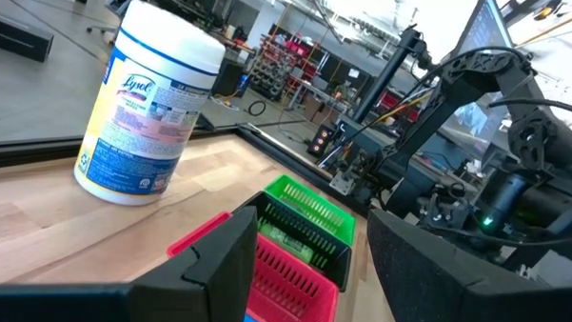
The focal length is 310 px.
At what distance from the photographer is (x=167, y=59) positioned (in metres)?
0.280

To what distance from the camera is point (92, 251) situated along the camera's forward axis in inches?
10.23

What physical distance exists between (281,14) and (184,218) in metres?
4.761

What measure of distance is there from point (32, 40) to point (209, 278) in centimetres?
312.3

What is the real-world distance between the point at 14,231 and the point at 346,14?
16.381 ft

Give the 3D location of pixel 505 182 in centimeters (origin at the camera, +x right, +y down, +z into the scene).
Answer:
(28.4, 2.8, 39.4)

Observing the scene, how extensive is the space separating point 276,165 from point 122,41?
408mm

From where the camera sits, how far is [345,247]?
1.321 feet

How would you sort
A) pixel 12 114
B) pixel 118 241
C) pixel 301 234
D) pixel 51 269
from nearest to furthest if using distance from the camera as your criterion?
pixel 51 269 → pixel 118 241 → pixel 301 234 → pixel 12 114

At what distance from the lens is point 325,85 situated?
4.538 m

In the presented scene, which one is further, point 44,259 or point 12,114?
point 12,114

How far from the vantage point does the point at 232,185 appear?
482 mm

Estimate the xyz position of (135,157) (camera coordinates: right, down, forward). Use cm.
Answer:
(-15.0, -0.3, 30.7)

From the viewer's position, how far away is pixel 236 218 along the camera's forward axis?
0.308 ft

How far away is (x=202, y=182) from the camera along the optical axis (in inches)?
17.36

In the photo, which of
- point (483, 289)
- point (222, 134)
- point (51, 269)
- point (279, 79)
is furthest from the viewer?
point (279, 79)

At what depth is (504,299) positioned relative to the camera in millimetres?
49

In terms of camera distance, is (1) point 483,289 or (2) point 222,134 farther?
(2) point 222,134

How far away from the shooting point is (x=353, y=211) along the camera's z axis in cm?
66.3

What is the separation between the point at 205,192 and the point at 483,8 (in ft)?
2.694

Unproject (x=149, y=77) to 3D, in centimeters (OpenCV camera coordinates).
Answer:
(-12.5, -7.6, 28.2)

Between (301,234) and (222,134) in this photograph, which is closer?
(301,234)

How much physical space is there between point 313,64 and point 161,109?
4.464 metres
